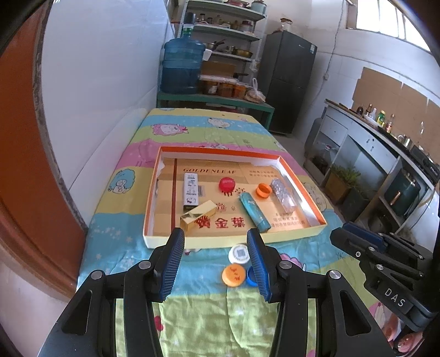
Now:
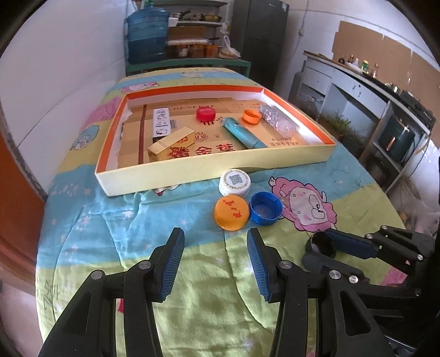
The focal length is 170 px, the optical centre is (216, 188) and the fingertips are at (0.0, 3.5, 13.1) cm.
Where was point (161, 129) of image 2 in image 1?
[191, 197]
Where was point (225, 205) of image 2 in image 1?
[230, 271]
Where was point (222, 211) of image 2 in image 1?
[228, 275]
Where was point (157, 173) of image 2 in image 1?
[186, 241]
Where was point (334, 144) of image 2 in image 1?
[325, 224]
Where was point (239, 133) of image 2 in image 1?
[250, 211]
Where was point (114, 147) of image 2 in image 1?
[152, 206]
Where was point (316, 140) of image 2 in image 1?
[311, 215]
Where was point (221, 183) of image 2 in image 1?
[230, 253]
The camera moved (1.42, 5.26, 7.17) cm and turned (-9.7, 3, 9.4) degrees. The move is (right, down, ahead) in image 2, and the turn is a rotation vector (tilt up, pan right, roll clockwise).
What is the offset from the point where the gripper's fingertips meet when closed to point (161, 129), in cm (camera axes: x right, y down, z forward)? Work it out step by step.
Match in image 1: (191, 197)
Lens distortion: too large to triangulate
Depth ~ 20.0 cm
Right of the camera ~ -7.1 cm
Down from the camera ~ -7.6 cm
Offset = (right, down, depth) - fingertips = (-7.1, -7.6, 20.0) - (0.0, 3.5, 13.1) = (-7.1, -11.1, 6.9) cm
Would closing now pinch that exact spot? no
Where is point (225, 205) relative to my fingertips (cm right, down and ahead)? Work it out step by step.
Match in image 1: (230, 271)
Lens distortion: too large to triangulate
Depth ~ 14.0 cm
Right of the camera = (x - centre x) * depth / focal length = (225 - 216) * 14.0 / 170 = 0.7 cm
Down from the camera = (y - centre y) * depth / focal length = (205 - 188) * 14.0 / 170 = 1.4 cm
Offset = (right, down, depth) - fingertips = (0.7, 1.4, 14.0) - (0.0, 3.5, 13.1) = (0.7, -2.1, 0.9) cm
Would closing now pinch that exact spot? maybe
